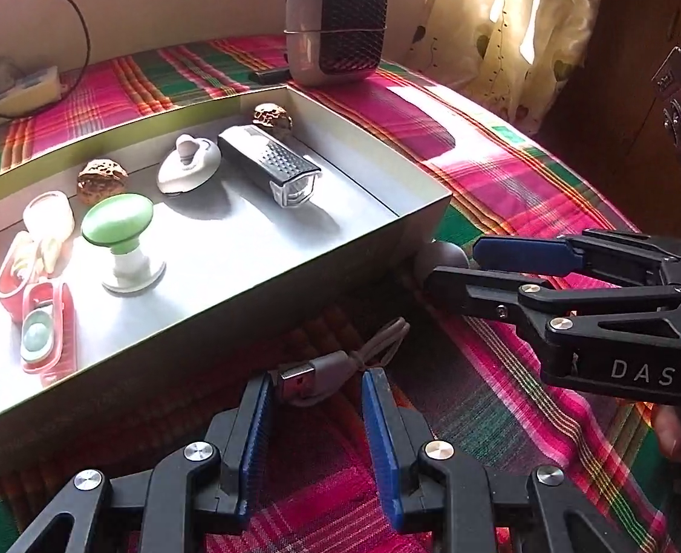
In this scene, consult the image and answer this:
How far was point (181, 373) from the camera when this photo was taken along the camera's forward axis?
11.8 cm

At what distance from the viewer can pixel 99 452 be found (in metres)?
0.100

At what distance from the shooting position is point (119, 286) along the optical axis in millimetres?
143

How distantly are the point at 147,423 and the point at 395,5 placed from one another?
0.766 m

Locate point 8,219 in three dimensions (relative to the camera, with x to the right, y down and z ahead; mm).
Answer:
(-191, -35, 150)

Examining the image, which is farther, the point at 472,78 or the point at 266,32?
the point at 472,78

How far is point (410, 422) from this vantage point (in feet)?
0.300

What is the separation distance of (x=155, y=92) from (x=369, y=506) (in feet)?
1.209

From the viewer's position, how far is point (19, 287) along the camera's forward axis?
11.3 centimetres

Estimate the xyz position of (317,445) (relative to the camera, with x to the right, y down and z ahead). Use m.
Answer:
(-0.008, 0.059, 0.121)

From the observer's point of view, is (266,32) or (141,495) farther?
(266,32)

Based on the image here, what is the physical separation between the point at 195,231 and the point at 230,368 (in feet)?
0.258

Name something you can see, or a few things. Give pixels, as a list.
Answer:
- grey USB cable (346, 362)

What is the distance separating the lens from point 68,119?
0.807 ft

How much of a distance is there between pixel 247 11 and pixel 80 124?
0.348 meters

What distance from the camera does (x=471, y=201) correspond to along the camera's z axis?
244 mm

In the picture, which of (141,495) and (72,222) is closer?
(141,495)

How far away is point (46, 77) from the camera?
261mm
